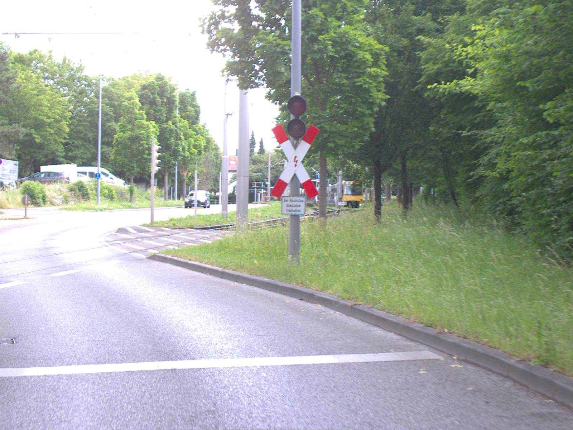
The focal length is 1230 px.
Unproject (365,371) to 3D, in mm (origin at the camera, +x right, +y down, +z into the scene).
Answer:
(655, 1289, 10232)

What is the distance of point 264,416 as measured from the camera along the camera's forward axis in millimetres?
8293

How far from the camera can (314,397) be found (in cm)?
904

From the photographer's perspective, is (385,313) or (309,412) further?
(385,313)

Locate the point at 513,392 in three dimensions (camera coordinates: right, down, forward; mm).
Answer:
(1691, 1312, 9181)

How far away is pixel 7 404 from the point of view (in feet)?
28.8

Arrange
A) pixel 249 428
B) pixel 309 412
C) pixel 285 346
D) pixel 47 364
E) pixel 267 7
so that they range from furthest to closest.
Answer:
pixel 267 7
pixel 285 346
pixel 47 364
pixel 309 412
pixel 249 428

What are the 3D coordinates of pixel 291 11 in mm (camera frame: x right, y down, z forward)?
(118, -4527, 27512)

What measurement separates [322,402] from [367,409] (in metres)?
0.37

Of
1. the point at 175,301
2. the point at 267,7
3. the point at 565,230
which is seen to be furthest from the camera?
the point at 267,7

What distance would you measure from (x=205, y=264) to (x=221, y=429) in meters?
15.5

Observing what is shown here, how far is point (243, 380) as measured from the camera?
31.7ft

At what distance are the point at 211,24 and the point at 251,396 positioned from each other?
20028mm

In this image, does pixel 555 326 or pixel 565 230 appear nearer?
pixel 555 326

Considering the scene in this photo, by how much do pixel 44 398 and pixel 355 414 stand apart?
7.63 ft

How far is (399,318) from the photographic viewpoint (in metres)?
13.1

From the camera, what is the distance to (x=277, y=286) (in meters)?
18.6

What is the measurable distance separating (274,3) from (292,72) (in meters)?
1.86

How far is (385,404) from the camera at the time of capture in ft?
28.3

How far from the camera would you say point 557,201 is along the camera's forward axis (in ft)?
76.3

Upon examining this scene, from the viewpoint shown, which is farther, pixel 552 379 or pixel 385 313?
pixel 385 313

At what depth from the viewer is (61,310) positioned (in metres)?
15.4

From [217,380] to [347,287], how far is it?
6725mm
